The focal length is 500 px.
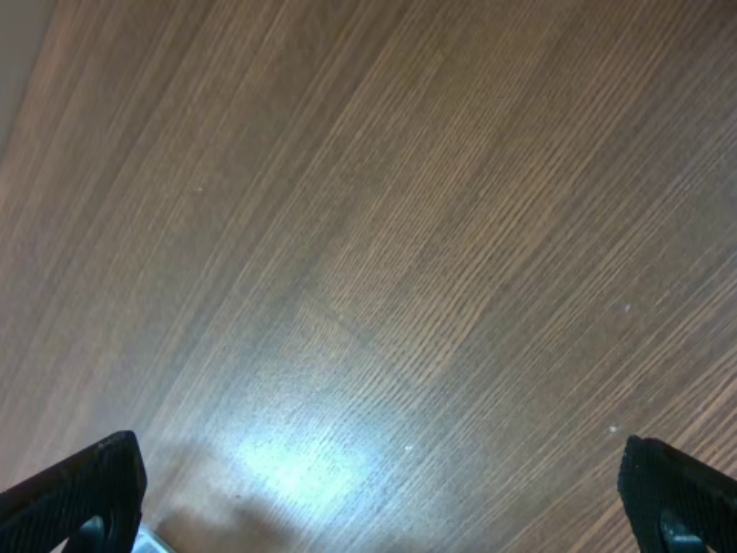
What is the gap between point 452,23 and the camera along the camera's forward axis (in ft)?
0.904

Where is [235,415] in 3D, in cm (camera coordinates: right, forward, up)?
(-9.3, 35.7, -9.8)

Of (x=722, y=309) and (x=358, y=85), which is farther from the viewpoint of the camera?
(x=358, y=85)

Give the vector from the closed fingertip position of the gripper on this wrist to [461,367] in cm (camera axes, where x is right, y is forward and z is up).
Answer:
(5.0, 19.8, -2.0)

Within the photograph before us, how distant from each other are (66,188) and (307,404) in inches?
9.99

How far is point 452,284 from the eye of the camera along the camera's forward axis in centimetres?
29.0

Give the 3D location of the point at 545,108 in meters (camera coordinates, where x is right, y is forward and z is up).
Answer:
(0.095, 0.262, 0.090)

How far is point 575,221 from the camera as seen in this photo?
0.262 m

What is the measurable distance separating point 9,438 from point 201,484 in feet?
0.670

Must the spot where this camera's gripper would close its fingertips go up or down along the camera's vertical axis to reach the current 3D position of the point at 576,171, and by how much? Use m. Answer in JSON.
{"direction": "up", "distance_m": 0.091}

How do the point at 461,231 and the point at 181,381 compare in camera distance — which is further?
the point at 181,381

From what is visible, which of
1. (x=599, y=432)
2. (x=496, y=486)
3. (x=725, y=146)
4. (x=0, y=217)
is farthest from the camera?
(x=0, y=217)

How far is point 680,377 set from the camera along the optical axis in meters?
0.250

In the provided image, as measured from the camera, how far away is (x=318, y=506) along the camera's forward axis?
13.34 inches

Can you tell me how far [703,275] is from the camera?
0.793 ft

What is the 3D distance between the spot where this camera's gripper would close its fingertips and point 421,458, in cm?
22.9

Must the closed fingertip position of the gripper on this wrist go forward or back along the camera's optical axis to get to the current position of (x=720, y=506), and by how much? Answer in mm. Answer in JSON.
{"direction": "back", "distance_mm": 29}

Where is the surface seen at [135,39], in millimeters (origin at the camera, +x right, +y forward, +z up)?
(-163, 356, 167)

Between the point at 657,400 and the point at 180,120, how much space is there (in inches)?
13.58

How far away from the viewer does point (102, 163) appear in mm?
379

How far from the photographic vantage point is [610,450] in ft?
0.874

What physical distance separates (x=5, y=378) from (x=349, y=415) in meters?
0.323

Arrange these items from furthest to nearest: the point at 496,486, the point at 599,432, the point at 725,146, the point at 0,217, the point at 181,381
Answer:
the point at 0,217 → the point at 181,381 → the point at 496,486 → the point at 599,432 → the point at 725,146

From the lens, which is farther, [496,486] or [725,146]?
[496,486]

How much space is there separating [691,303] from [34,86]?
0.478 m

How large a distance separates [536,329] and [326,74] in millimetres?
198

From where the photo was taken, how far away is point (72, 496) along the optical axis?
75 mm
